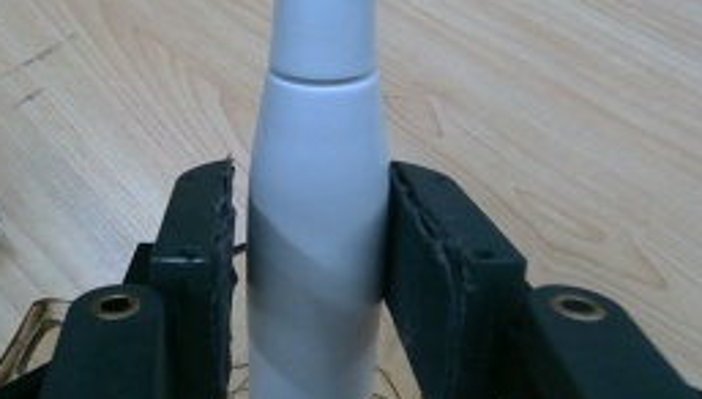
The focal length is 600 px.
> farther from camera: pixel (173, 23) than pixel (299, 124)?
yes
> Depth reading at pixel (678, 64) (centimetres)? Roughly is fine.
Depth: 30 cm.
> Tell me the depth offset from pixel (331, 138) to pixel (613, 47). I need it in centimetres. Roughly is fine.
It's 22 cm farther away.
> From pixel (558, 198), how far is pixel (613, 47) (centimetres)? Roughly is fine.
About 10 cm.
